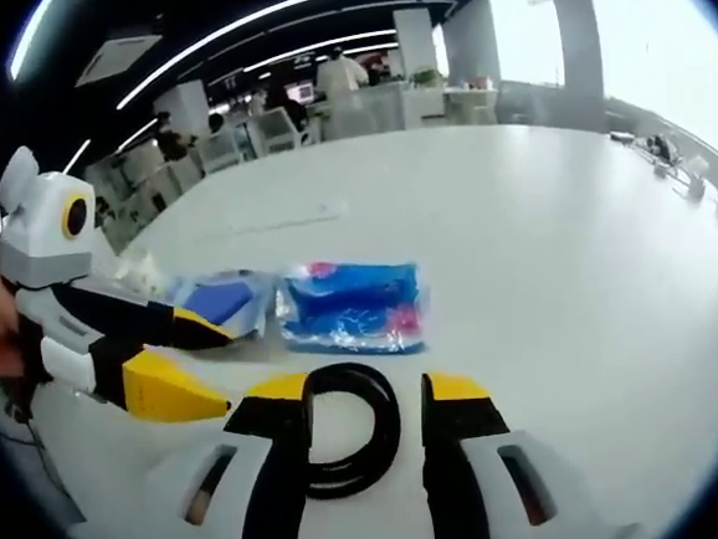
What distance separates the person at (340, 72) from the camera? Looks like 201 cm.
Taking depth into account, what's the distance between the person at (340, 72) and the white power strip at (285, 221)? 240 cm or so.
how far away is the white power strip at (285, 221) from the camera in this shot The depth is 43 cm.
